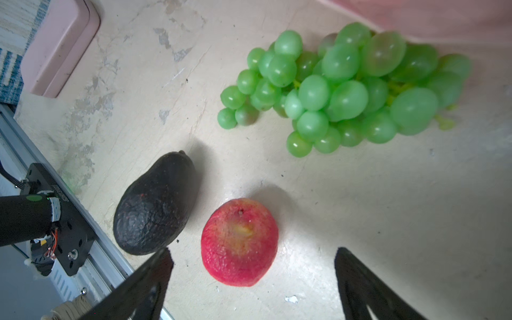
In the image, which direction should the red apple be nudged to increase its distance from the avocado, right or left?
right
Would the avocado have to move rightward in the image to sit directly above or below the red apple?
yes
